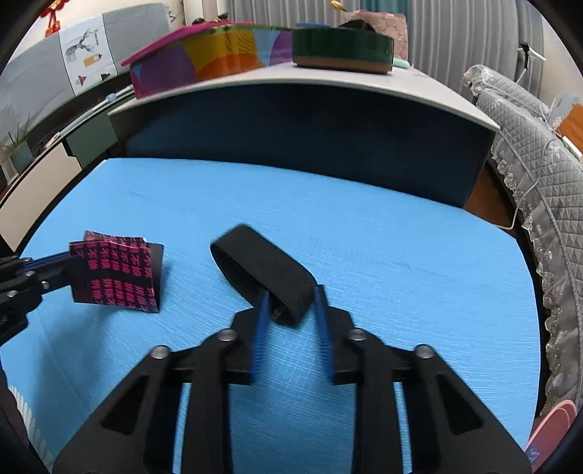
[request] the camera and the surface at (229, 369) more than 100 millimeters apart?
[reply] Nope.
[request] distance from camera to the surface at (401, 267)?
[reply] Somewhere near 14.9 centimeters.
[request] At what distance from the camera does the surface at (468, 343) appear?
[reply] 10.5 centimeters, roughly.
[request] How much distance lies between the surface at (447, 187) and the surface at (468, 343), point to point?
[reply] Estimated: 14.8 centimeters.
